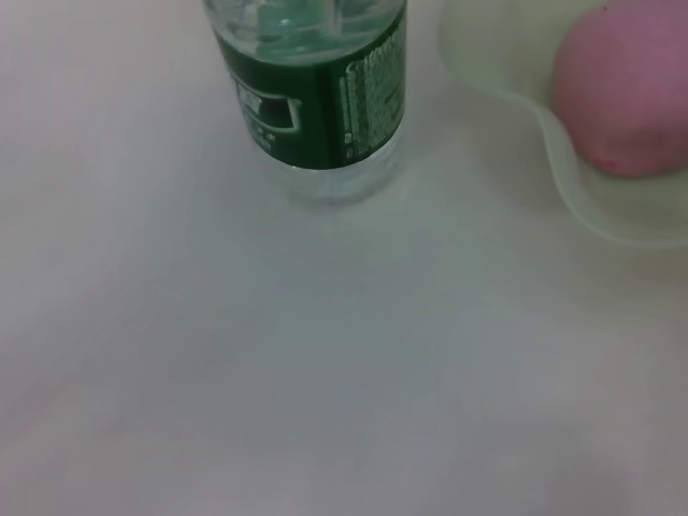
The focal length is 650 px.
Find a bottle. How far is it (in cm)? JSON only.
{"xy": [317, 97], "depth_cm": 19.6}
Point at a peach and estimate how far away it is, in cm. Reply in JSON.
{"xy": [634, 97], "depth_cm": 21.8}
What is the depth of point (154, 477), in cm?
21.9
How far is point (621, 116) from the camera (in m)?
0.221
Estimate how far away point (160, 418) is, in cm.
22.7
